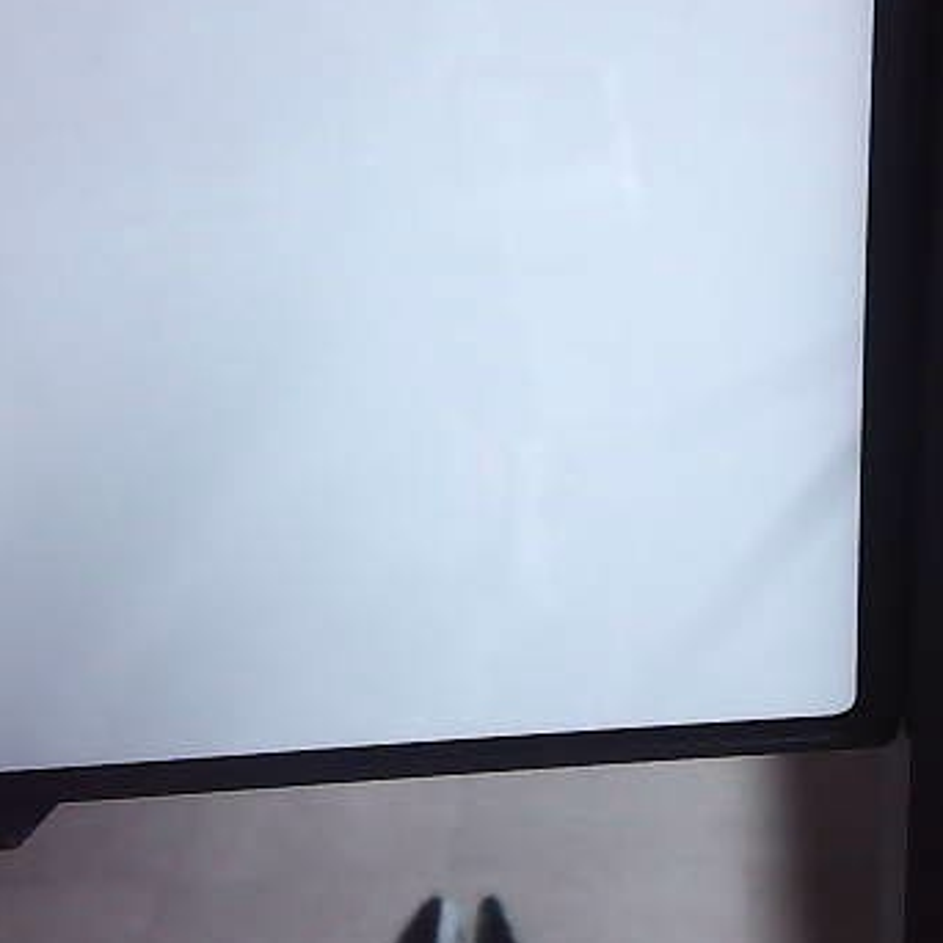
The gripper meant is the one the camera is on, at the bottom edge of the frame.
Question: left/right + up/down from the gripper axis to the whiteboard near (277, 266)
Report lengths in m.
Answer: left: 0.094, then down: 0.084

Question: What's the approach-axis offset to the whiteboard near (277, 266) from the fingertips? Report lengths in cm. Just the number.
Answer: 30.3

